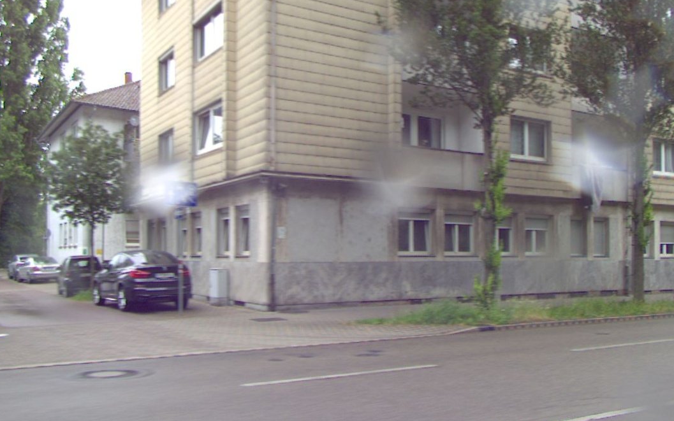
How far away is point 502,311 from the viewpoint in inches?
579

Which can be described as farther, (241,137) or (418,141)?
(418,141)

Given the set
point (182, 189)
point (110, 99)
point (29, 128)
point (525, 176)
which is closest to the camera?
point (182, 189)

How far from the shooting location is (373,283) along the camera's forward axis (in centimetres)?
1829

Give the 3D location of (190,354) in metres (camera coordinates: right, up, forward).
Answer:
(-2.30, -2.18, 9.62)

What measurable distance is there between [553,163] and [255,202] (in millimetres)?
11360

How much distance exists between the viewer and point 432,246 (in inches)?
774

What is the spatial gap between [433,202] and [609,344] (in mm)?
9533

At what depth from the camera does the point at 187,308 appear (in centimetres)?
1580

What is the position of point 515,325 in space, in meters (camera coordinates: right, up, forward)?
(3.76, -2.35, 13.59)

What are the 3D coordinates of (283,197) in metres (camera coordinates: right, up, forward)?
(-1.45, 0.33, 16.68)

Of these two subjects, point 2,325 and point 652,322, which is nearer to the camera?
point 2,325

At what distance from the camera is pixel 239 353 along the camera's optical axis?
31.7 ft

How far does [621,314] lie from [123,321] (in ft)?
39.5

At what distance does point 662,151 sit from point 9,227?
166 ft

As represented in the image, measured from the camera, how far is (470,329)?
12.9 metres

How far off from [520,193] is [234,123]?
1018 centimetres

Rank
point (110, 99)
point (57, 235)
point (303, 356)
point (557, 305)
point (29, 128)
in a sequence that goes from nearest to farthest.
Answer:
point (303, 356)
point (557, 305)
point (110, 99)
point (57, 235)
point (29, 128)

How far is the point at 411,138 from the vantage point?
20.6 m

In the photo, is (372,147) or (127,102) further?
(127,102)

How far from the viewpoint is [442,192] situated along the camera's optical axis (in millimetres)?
20001

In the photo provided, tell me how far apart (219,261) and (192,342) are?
8.10 m

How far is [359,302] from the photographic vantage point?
17.7 meters
